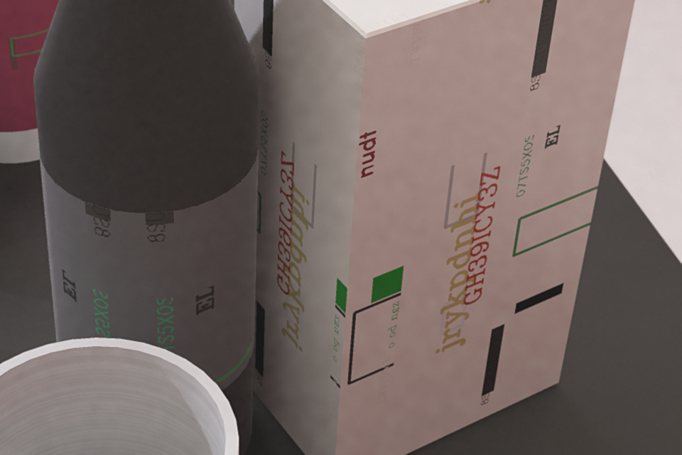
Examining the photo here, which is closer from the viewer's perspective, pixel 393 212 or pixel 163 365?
pixel 163 365

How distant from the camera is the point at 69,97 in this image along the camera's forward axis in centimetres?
40.3

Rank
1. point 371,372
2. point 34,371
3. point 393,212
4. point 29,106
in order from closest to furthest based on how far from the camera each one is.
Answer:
point 34,371
point 393,212
point 371,372
point 29,106

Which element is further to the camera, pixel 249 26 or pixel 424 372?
pixel 424 372

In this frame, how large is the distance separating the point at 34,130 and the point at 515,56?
0.245 m

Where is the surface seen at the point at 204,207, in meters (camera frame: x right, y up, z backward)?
(-0.036, 0.005, -0.422)

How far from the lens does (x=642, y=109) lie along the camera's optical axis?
2280mm

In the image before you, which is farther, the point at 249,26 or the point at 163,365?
the point at 249,26

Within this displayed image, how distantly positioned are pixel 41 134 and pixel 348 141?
0.269ft

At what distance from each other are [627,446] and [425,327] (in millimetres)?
91

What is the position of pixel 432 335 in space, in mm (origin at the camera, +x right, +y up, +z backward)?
(28, -32, -479)

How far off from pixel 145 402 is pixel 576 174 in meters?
0.148

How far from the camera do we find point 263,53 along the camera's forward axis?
43.9 centimetres

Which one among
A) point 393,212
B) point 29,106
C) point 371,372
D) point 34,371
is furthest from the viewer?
point 29,106

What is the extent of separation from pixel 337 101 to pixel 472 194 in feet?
0.193

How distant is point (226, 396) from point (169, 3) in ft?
0.446

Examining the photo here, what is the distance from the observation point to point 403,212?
43.6 cm

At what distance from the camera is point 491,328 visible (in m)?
0.495

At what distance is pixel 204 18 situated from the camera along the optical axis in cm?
39.9

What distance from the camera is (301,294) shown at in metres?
0.469

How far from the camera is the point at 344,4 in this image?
39.8 centimetres

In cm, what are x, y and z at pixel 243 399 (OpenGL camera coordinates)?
(-3.0, -5.3, -48.9)

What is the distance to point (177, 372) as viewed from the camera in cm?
39.7
